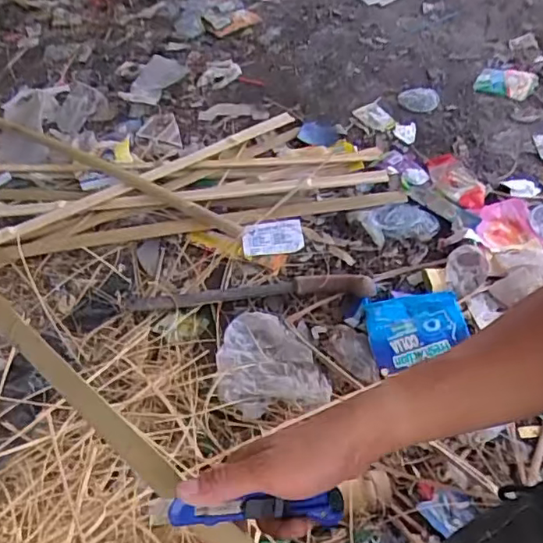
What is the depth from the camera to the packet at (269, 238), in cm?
101.0
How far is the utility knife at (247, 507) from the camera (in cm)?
41.0
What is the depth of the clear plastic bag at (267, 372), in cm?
82.8
